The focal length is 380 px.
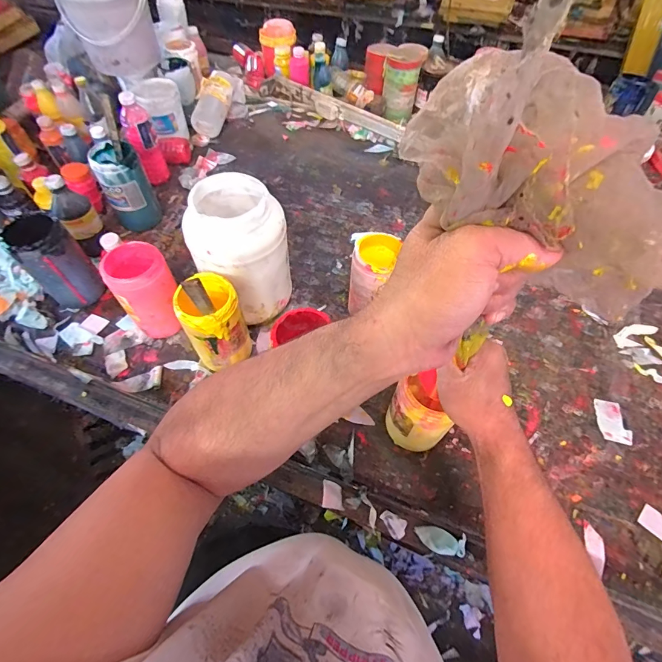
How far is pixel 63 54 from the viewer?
3.501 feet

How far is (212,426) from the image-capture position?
0.28m

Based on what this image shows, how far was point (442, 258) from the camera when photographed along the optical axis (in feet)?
0.69

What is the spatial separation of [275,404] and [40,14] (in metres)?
1.50

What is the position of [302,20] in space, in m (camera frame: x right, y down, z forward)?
(-0.119, -1.282, 1.551)

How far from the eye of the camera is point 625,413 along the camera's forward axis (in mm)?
640

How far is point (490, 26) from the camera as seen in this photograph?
137.5 centimetres

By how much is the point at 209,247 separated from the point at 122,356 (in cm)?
28.6

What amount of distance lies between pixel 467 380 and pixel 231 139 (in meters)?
0.98

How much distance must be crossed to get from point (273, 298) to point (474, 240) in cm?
50.8

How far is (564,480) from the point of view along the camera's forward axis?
1.904ft

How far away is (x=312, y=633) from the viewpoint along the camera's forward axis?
1.050 ft

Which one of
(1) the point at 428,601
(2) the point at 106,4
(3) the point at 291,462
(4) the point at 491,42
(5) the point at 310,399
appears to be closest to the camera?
(5) the point at 310,399

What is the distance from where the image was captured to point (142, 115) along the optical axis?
0.82 metres

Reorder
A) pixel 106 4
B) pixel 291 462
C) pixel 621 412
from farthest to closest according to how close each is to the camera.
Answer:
pixel 106 4 > pixel 621 412 > pixel 291 462

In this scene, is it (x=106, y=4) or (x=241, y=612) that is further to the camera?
(x=106, y=4)

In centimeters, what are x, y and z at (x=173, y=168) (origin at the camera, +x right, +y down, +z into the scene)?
(-39.9, -41.1, 95.1)

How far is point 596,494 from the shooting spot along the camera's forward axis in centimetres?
57.1

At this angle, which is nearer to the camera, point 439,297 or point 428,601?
point 439,297

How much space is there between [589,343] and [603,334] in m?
0.04

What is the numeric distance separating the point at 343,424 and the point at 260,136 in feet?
2.81

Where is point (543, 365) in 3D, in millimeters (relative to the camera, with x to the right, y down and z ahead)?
(390, 63, 689)

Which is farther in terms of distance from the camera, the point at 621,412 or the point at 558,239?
the point at 621,412
